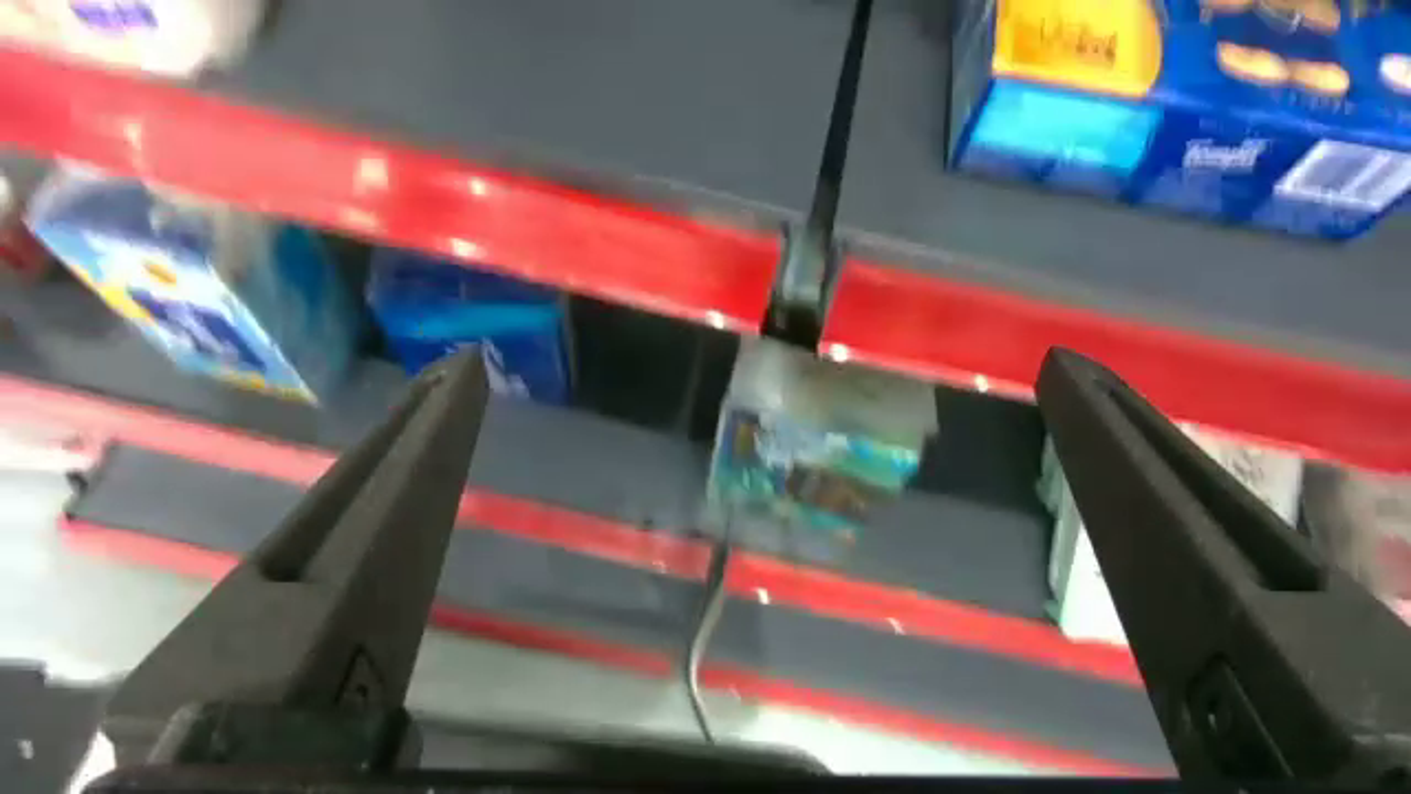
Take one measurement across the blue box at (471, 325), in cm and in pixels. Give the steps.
True size ~ 15.6 cm
Opposite edges: (370, 303), (566, 346)
Apparent size = sqrt((566 - 370)**2 + (346 - 303)**2) = 201 px
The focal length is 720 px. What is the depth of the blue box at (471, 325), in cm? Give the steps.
Distance = focal length * true size / apparent size = 720 * 15.6 / 201 = 55.9 cm
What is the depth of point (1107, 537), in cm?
10.5
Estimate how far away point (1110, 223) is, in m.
0.281
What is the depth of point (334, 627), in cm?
7.4
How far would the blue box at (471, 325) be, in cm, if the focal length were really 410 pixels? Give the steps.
Distance = focal length * true size / apparent size = 410 * 15.6 / 201 = 31.8 cm
